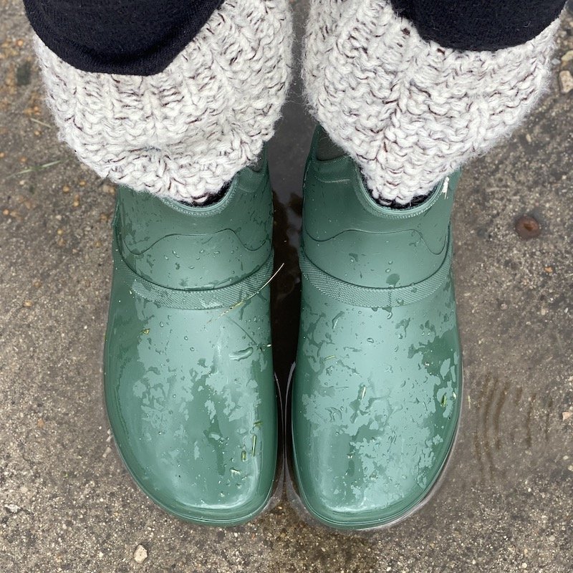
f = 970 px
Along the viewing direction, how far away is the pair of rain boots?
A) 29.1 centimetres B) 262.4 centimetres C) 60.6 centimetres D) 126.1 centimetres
C)
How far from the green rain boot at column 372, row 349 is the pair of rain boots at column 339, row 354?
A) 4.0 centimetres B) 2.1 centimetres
B)
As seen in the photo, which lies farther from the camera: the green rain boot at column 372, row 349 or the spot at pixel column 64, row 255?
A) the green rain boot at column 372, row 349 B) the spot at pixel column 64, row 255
B)
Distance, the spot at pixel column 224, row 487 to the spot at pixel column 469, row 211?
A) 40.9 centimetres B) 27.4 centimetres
B)
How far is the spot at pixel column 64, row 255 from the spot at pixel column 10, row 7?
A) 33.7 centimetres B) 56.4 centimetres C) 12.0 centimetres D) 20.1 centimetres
D)
